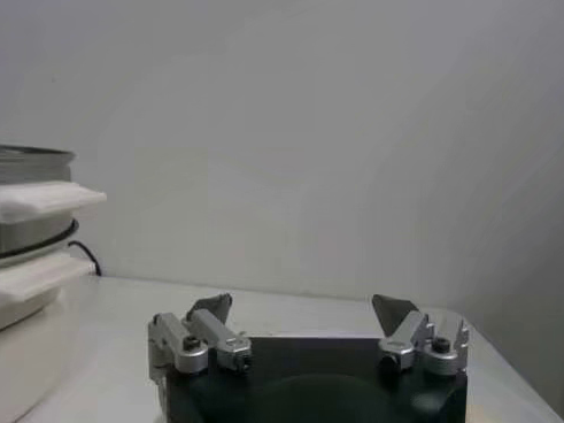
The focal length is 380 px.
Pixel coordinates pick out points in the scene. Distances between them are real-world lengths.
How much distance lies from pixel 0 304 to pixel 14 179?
8.5 cm

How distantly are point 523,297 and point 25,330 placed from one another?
0.672 metres

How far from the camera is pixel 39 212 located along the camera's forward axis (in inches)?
9.83

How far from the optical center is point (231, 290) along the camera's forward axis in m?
0.639

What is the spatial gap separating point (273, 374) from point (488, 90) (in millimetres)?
573

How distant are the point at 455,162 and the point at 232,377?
54.2 cm

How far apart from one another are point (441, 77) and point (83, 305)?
24.26 inches

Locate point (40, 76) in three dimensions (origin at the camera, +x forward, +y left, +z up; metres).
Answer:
(0.628, 0.397, 0.222)

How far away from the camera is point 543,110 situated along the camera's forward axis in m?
0.560

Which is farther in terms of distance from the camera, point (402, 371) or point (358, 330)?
point (358, 330)

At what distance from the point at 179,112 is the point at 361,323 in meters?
0.428

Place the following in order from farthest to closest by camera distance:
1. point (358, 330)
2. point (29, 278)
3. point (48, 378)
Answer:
point (358, 330)
point (48, 378)
point (29, 278)

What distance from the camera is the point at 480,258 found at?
0.603 metres

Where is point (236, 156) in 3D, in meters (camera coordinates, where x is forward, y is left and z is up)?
(0.611, 0.073, 0.087)

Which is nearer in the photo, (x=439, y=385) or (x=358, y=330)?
(x=439, y=385)

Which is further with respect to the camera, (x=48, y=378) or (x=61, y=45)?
(x=61, y=45)

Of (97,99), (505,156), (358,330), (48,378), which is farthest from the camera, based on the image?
(97,99)

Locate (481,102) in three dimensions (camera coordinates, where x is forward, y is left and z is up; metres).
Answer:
(0.564, -0.298, 0.162)

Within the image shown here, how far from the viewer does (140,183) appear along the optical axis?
631 mm

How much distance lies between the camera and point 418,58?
561 millimetres

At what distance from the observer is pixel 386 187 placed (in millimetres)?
597

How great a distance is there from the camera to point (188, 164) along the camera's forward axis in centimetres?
62.0

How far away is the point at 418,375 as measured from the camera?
145mm
